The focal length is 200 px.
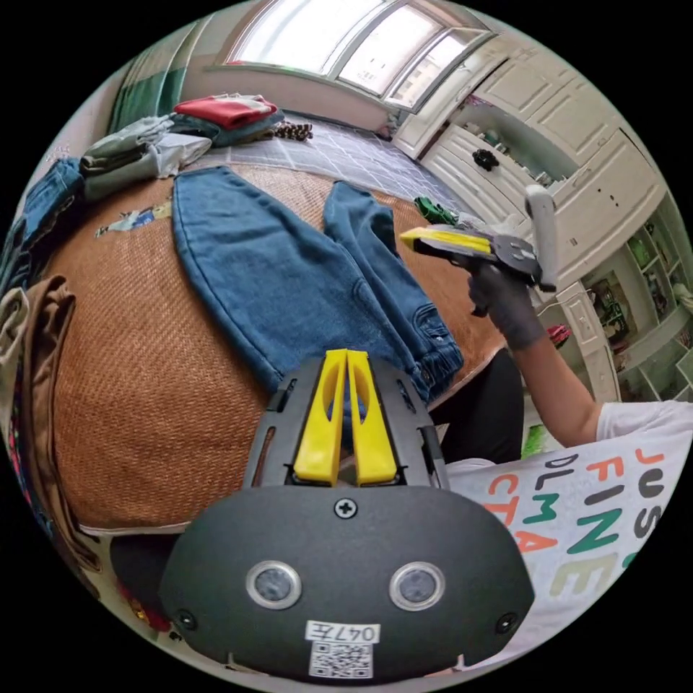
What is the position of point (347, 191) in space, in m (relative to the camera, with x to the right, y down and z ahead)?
(-0.002, -0.507, 0.527)

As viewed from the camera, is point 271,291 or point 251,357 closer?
point 251,357

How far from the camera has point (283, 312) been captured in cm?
25.1

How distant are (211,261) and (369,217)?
0.414 m

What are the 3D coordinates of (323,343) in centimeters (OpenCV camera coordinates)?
(-3.3, -1.1, 26.1)

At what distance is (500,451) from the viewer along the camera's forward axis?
382mm

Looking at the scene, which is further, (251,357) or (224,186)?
(224,186)

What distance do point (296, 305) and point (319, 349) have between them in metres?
0.068

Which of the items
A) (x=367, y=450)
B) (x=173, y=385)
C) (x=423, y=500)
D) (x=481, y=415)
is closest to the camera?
(x=423, y=500)

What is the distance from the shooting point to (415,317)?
1.183 ft

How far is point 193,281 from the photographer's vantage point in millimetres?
216

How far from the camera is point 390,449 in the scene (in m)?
0.070

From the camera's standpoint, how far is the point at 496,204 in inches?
43.76

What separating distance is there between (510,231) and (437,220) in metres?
0.893

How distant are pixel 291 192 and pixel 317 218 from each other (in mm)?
132

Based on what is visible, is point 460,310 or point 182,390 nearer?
point 182,390

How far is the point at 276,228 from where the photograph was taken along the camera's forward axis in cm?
30.7

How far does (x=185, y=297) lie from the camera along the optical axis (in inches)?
8.25

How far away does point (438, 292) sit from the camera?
0.501 meters

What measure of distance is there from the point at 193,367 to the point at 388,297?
11.89 inches

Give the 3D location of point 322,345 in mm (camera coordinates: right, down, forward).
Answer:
(-33, -8, 259)

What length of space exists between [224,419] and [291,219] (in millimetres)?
349

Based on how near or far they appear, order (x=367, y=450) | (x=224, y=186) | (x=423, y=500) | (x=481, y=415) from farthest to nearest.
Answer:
(x=481, y=415) > (x=224, y=186) > (x=367, y=450) > (x=423, y=500)
